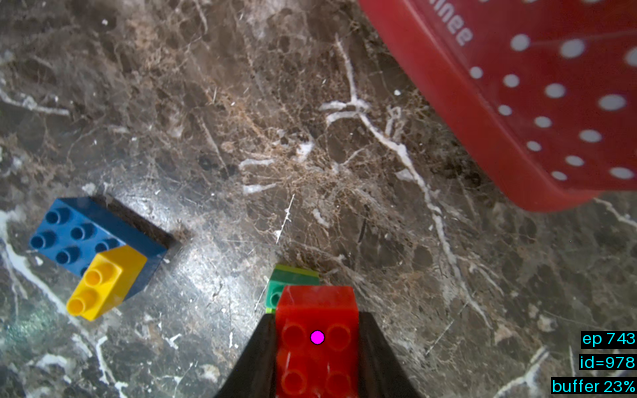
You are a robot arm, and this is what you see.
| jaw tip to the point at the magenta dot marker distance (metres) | 0.013 |
